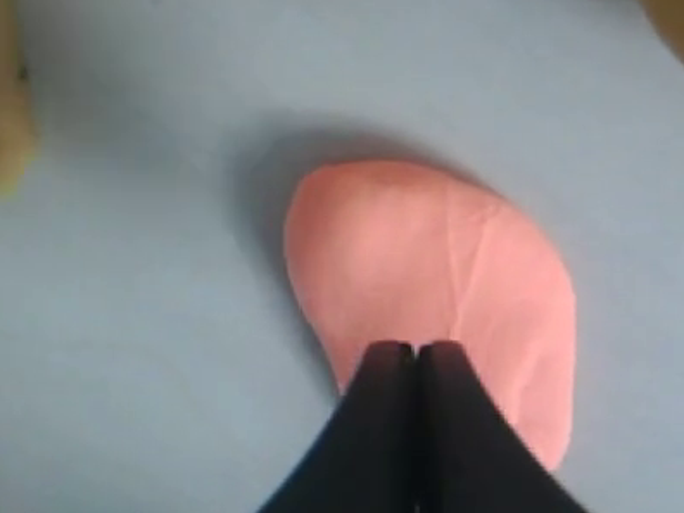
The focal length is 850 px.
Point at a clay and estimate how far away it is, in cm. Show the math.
Pixel: (405, 253)
Opposite edges: (285, 238), (574, 350)
Span in the image = √((574 − 285)² + (350 − 238)²) = 310 px
Real span ≈ 5.6 cm
Depth = focal length × real span / span in the image = 850 × 5.6 / 310 = 15.4 cm
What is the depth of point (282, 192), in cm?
15.1
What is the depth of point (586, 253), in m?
0.15
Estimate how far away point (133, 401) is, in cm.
16.1
